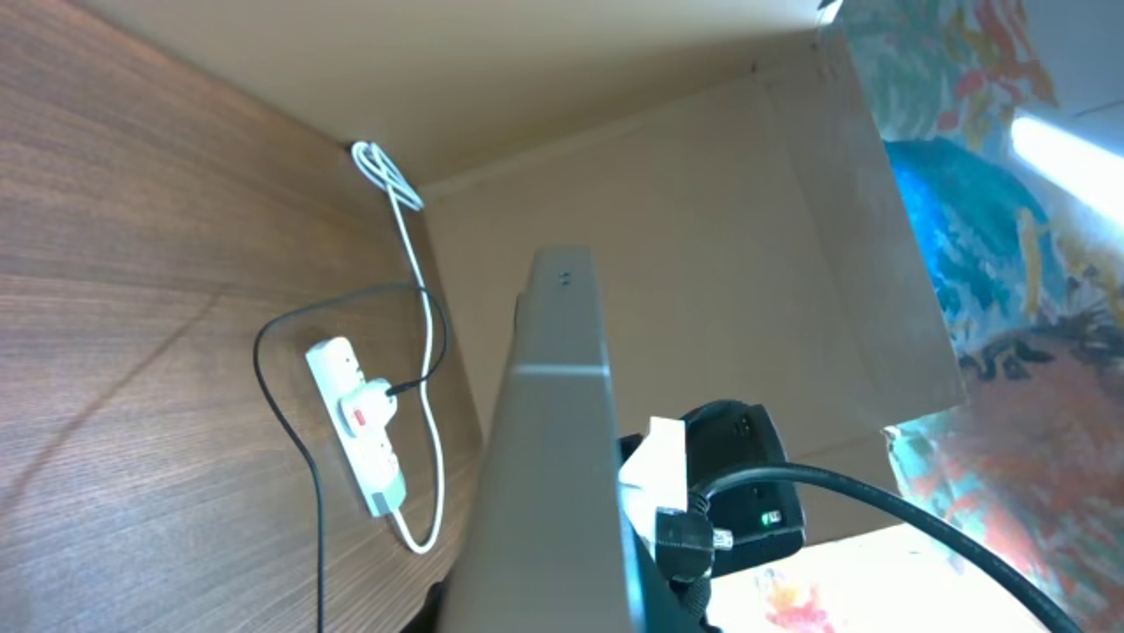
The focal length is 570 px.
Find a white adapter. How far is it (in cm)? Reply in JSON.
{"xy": [360, 405], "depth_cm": 59.2}
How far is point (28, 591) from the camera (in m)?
0.313
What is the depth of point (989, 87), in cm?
221.6
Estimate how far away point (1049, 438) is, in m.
2.170
